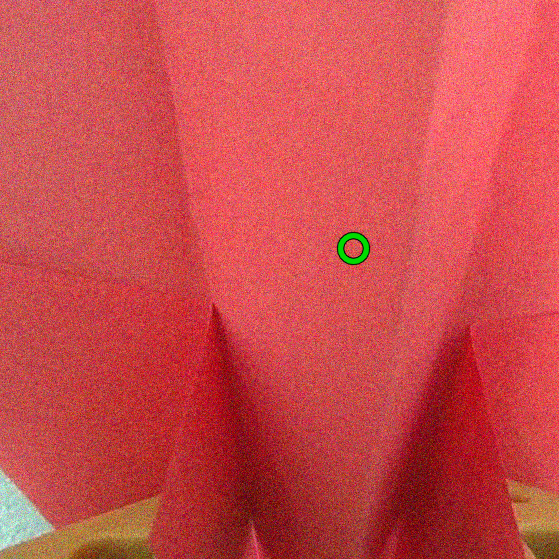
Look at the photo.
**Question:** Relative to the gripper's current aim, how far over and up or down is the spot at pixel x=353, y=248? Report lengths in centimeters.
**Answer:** 0.2cm to the right and 4.8cm up.

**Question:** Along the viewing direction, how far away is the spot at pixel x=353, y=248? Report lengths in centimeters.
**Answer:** 6.8cm, roughly.

